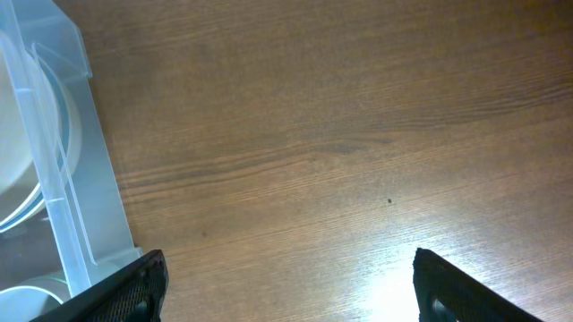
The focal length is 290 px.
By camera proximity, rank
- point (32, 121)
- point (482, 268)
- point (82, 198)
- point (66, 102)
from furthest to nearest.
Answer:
1. point (482, 268)
2. point (82, 198)
3. point (66, 102)
4. point (32, 121)

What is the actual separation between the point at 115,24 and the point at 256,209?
277 millimetres

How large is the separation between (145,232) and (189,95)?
0.547 feet

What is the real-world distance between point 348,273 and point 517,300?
214 mm

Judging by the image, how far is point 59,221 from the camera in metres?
0.212

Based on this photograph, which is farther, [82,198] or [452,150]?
[452,150]

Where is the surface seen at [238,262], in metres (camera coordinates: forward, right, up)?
(0.336, -0.052, -0.119)

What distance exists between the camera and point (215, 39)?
1.147 ft

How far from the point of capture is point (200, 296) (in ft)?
1.088

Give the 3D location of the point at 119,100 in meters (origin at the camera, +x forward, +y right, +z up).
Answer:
(0.338, -0.192, 0.070)

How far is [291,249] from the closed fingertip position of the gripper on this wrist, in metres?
0.256

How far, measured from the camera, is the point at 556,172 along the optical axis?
36.7 centimetres

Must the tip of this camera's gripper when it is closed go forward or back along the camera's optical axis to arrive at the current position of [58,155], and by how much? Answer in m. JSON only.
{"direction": "forward", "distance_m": 0.137}

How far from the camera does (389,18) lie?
36.5 centimetres

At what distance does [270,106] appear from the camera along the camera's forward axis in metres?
0.349

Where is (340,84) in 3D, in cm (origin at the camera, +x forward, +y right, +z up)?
(35.6, 7.0, 9.3)

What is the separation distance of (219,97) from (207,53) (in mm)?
57

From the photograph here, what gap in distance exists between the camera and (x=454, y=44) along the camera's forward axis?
0.369 meters

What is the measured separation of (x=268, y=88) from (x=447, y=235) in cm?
28.2

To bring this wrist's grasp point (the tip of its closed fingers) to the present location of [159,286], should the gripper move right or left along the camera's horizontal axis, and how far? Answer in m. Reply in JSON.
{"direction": "left", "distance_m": 0.039}

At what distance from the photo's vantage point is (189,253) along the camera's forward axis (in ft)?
1.094

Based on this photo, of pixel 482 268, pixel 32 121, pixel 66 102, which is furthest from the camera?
pixel 482 268

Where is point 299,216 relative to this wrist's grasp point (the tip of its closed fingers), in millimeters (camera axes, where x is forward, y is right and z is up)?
(249, 19, -32)

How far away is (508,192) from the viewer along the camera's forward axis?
36.1 centimetres

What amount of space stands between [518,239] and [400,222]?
154 millimetres

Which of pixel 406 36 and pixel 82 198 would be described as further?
pixel 406 36

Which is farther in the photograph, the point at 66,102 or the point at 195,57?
the point at 195,57
